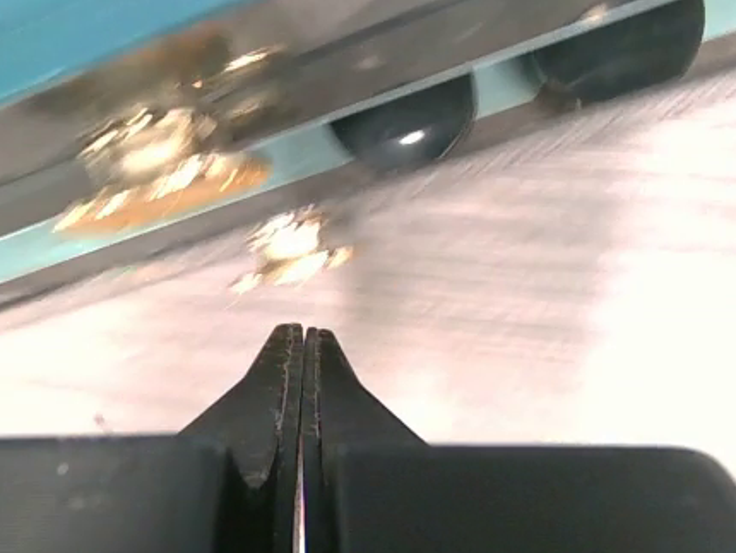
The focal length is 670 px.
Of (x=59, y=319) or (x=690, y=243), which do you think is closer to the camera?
(x=690, y=243)

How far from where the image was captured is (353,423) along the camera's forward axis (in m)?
0.092

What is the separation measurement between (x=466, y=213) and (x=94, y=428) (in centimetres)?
16.7

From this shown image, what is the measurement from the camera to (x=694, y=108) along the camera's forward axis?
0.717ft

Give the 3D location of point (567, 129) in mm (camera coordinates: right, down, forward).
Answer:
(65, -48, 224)

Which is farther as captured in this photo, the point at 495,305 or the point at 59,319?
the point at 59,319

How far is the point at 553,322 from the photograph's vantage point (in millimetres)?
230

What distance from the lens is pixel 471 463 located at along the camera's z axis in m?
0.035

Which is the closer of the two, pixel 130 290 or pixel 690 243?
pixel 690 243

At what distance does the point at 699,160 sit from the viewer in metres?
0.220

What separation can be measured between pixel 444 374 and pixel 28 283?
16.6 centimetres

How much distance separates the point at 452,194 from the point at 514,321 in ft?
0.157

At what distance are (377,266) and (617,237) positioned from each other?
0.261 feet

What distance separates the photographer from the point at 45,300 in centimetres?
25.9

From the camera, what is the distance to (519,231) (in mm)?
230

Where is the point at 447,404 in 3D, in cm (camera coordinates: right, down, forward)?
(2.7, 4.5, 23.8)

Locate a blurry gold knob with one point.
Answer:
(153, 165)

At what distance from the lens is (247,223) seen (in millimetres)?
244
